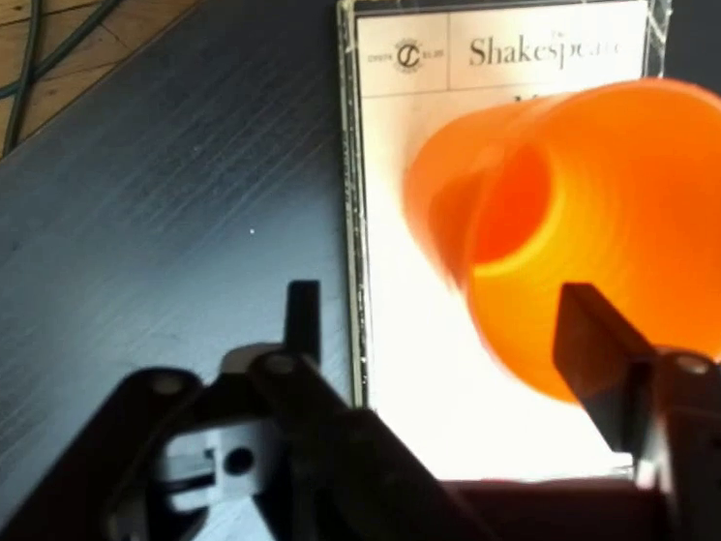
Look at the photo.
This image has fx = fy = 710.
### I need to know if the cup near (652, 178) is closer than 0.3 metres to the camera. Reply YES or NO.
YES.

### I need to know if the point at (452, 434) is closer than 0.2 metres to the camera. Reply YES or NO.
NO.

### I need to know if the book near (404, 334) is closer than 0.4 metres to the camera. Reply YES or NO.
YES.

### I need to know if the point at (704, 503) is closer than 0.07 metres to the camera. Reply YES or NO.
NO.

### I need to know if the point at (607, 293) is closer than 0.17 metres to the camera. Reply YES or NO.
NO.

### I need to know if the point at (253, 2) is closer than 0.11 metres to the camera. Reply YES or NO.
NO.

